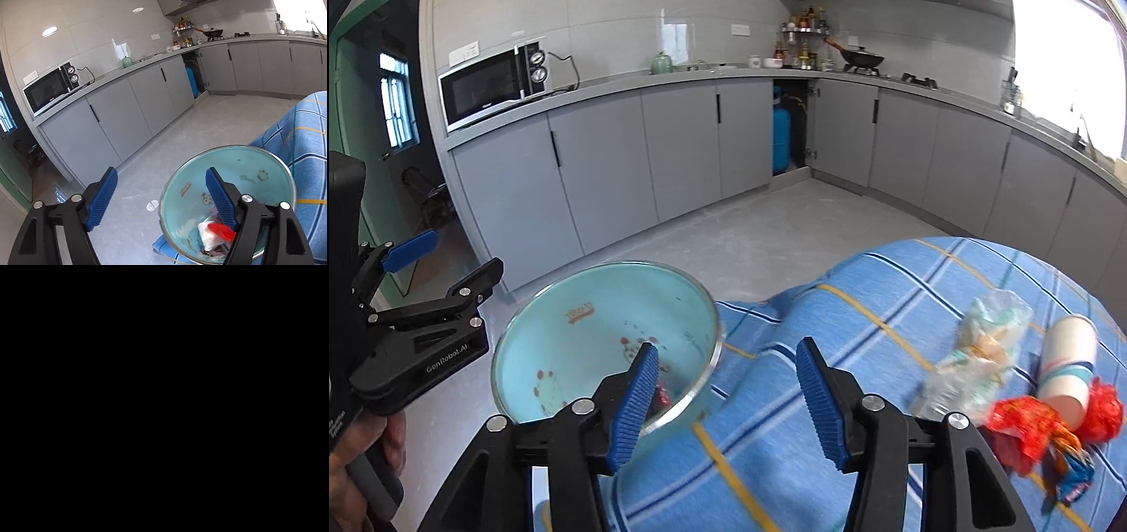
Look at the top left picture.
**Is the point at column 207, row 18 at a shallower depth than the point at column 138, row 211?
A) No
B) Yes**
A

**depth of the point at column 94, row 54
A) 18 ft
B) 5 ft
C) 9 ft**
B

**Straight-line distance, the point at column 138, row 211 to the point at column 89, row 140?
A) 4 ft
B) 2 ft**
B

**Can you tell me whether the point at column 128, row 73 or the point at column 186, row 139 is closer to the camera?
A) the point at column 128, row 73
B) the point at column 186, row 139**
A

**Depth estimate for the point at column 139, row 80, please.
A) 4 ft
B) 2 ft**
A

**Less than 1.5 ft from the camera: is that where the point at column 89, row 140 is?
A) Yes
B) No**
B

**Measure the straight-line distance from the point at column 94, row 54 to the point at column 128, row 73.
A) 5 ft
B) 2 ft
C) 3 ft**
B

